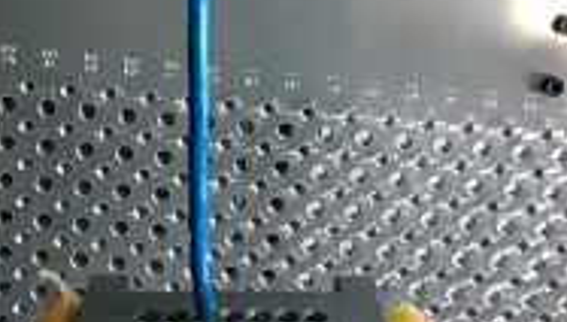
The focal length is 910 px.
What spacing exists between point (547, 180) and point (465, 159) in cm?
4.4

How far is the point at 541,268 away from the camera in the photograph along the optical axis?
1.615 feet

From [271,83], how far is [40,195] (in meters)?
0.13

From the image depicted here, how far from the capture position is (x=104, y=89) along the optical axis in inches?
17.61

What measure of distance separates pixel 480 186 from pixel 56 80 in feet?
0.73

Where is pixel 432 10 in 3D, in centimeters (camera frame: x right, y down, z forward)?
(7.1, -7.2, 44.9)

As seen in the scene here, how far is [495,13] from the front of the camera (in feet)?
1.48

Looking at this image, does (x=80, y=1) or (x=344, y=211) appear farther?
(x=344, y=211)

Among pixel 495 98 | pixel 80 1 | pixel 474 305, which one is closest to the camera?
pixel 80 1

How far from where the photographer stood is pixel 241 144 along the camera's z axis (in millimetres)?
460

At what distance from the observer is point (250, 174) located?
465 millimetres

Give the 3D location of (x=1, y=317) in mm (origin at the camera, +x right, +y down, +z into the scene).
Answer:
(-151, 84, 478)

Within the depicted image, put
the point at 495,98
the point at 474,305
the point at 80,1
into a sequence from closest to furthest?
the point at 80,1 < the point at 495,98 < the point at 474,305

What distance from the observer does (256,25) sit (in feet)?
1.46

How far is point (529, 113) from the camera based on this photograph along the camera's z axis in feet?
1.53

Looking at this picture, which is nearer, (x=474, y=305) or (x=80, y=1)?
(x=80, y=1)

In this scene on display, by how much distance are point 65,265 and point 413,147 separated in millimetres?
191

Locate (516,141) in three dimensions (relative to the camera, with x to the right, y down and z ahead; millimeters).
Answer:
(117, -10, 470)

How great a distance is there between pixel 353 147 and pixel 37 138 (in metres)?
0.16

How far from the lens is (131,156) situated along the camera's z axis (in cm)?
46.2

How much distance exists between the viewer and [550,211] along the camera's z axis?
48.2 cm

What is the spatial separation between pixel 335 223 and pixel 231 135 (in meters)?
0.07

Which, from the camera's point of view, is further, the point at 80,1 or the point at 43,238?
the point at 43,238
